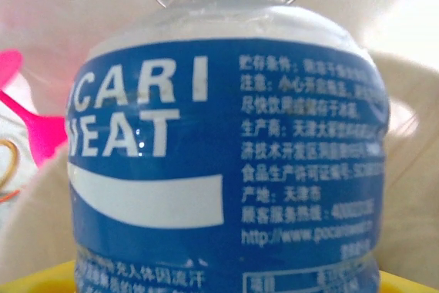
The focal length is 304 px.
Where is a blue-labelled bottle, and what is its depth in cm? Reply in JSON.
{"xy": [223, 170], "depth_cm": 5.0}
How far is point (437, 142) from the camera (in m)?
0.158
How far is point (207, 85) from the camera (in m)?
0.051
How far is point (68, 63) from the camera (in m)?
0.303
